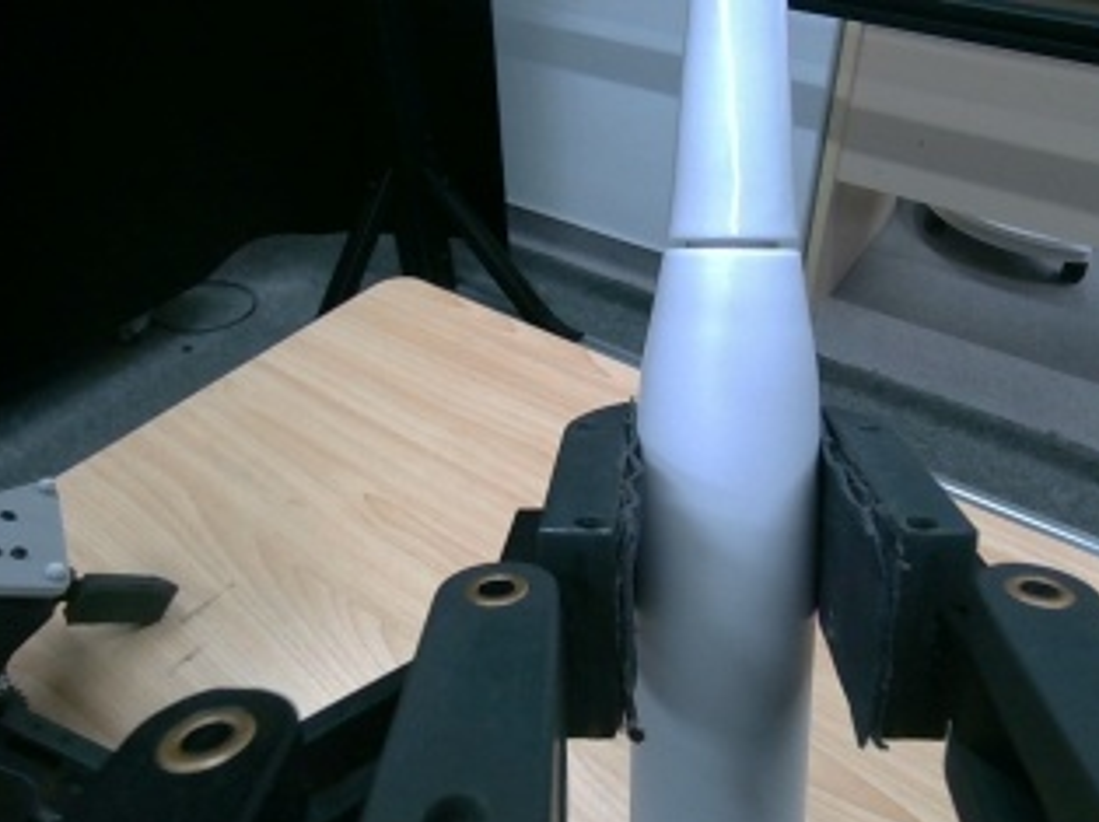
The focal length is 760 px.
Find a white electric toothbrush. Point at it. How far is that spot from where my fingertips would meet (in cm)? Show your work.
Where the fingertips would meet: pixel (716, 463), depth ≈ 11.2 cm
White electric toothbrush: pixel (726, 400), depth ≈ 8.9 cm
Forward = object depth − fingertip depth = 8.9 − 11.2 = -2.3 cm
Right of the fingertips ≈ -0.1 cm
Down from the fingertips ≈ -0.9 cm
Straight-line distance = √(forward² + right² + down²) = √((-2.3)² + (-0.1)² + (-0.9)²) = 2.5 cm
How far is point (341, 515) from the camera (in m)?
0.42
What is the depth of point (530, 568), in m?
0.07
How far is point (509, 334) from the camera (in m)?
0.55
